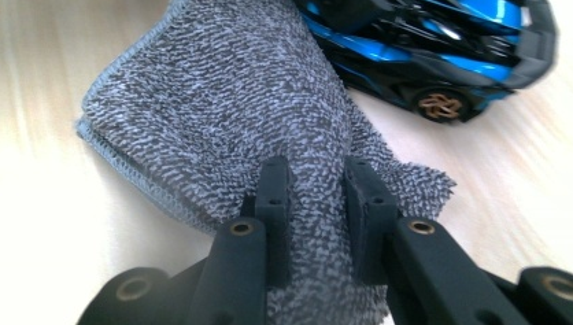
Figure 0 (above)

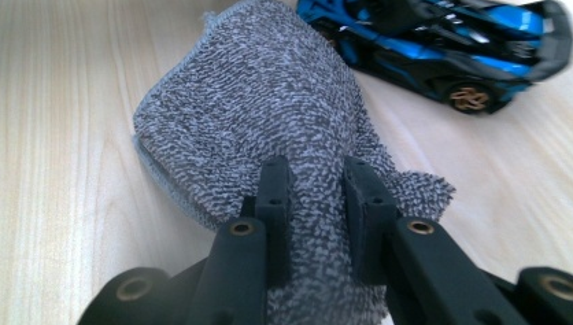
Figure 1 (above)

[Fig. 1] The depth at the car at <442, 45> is 6.2 in.
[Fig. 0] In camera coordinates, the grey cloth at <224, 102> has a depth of 4.1 in.
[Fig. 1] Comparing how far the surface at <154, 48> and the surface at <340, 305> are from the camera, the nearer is the surface at <340, 305>.
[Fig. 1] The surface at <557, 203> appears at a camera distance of 5.6 in.
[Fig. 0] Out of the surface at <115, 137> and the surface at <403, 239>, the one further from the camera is the surface at <115, 137>.
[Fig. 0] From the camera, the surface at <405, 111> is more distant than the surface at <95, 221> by 0.9 in.
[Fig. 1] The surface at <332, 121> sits 3.9 in from the camera.
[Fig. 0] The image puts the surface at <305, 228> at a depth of 3.1 in.
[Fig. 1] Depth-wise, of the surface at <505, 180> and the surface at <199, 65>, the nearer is the surface at <199, 65>.
